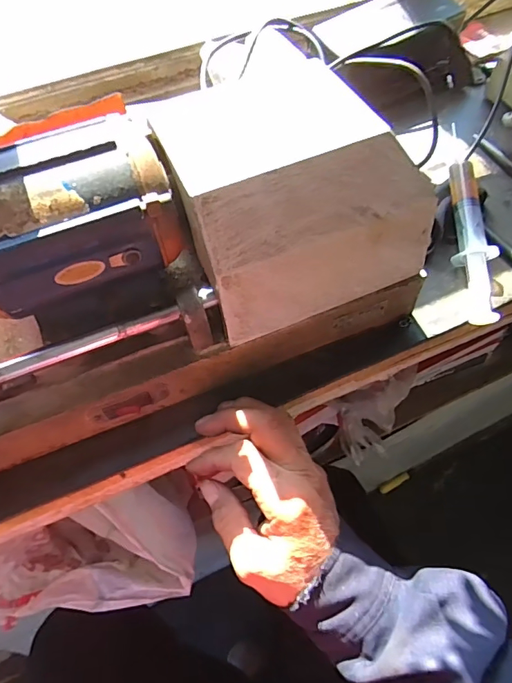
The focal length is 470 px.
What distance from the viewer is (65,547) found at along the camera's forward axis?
0.61 metres

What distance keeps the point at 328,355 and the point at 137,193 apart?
0.19 m

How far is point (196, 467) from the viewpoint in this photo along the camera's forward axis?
31.8cm

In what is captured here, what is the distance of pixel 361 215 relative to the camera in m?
0.28

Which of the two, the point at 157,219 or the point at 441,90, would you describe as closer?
the point at 157,219

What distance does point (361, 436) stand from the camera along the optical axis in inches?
27.47

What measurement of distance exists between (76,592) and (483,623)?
399 mm

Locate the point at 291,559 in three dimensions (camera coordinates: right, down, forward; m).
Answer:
(0.022, 0.135, 0.290)

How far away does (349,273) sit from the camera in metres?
0.30

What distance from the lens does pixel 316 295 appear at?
31.0 centimetres

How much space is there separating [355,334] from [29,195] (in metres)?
0.24

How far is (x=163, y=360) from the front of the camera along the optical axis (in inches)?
12.50

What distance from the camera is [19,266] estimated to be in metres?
0.25

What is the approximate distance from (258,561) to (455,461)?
85.7 cm

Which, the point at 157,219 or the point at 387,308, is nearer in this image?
the point at 157,219

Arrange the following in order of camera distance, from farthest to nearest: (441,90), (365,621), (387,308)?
(441,90), (387,308), (365,621)

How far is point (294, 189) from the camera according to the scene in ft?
0.84

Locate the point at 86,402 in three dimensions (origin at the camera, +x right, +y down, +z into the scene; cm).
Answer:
(-10.9, 4.0, 30.2)

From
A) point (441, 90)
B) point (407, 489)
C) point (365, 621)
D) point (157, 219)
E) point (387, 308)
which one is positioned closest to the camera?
point (157, 219)

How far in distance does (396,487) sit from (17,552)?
73.9 cm

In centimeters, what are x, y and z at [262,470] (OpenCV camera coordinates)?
(0.4, 8.2, 29.7)

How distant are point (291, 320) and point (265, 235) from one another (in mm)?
75
